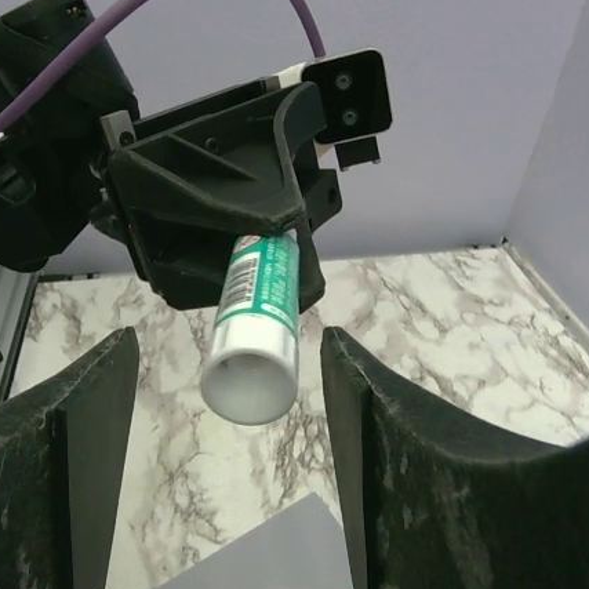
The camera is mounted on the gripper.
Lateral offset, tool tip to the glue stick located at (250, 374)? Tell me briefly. Around 0.6 cm to the right.
